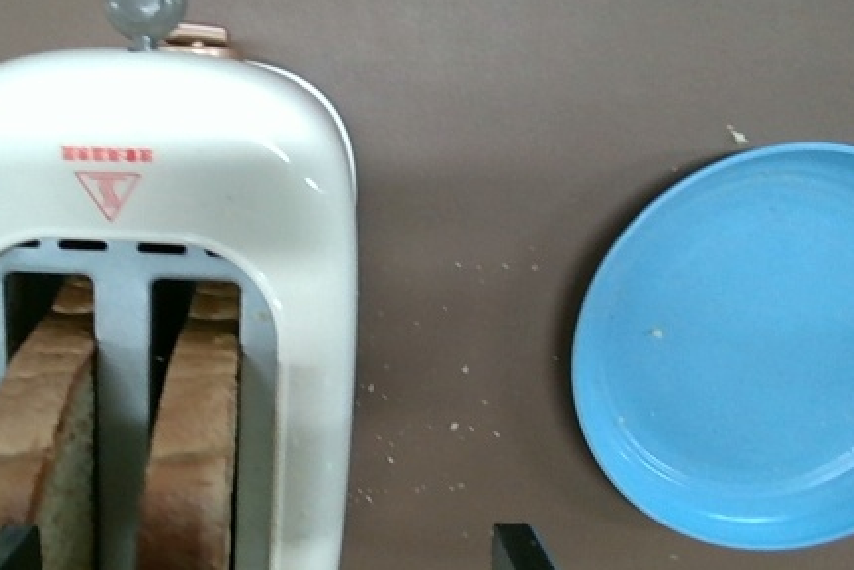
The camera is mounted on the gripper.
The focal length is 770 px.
**Question:** If this photo were flipped horizontally, which side would the blue plate at (760, 331) be on, right or left?
(A) left (B) right
**Answer:** A

**Question:** Would cropping away the left half of the photo leave the blue plate at (760, 331) in it?
(A) yes (B) no
**Answer:** A

